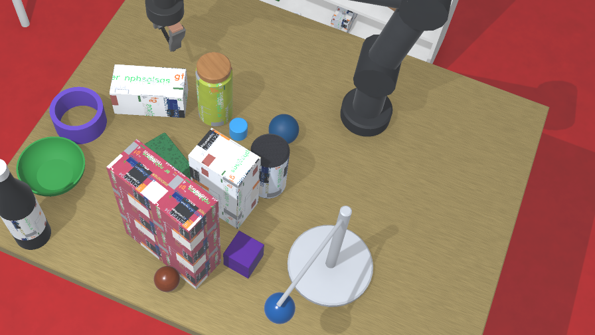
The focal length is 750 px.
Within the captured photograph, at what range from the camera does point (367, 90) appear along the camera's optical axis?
4.312 ft

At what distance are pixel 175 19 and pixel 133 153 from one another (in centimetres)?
31.7

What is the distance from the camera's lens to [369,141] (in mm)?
1425

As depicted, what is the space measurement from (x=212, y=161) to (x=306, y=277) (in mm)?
257

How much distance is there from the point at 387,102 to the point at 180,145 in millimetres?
399

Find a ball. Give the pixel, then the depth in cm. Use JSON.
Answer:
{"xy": [167, 278], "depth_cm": 122.0}

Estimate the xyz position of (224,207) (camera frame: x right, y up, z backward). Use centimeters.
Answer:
(-12.4, -6.7, -127.5)

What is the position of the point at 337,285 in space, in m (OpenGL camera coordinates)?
(0.068, -0.198, -1.265)

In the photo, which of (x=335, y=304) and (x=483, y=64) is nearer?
(x=335, y=304)

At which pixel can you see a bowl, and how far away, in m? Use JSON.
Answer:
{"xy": [51, 165], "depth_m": 1.347}

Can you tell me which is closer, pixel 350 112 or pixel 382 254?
pixel 382 254

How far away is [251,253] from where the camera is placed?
1.24 m

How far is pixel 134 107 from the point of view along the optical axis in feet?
4.57

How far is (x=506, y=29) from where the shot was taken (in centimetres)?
268.9

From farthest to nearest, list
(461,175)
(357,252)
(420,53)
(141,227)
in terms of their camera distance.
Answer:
(420,53) → (461,175) → (357,252) → (141,227)

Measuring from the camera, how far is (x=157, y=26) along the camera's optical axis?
1394 millimetres

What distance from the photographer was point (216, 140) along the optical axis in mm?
1212

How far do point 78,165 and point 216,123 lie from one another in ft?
0.85

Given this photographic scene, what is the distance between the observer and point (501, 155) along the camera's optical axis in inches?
56.36

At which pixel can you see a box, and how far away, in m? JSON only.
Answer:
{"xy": [167, 213], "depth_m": 1.065}
